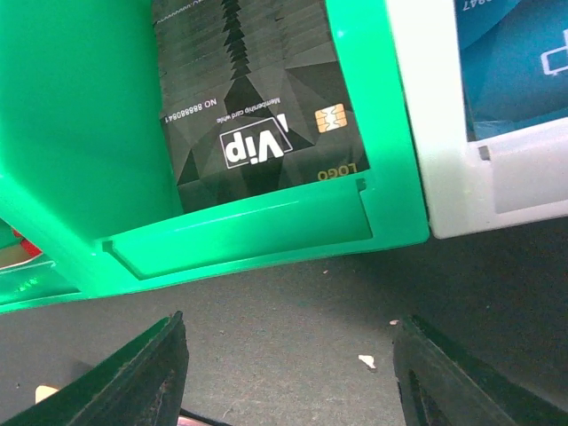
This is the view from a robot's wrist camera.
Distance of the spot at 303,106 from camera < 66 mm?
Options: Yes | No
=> No
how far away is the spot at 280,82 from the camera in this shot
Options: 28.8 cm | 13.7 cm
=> 13.7 cm
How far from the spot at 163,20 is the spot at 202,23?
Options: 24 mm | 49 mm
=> 24 mm
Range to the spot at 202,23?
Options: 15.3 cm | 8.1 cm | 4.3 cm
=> 15.3 cm
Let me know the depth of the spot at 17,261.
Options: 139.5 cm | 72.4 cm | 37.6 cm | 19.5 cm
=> 19.5 cm
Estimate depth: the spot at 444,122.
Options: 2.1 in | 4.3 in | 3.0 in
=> 3.0 in
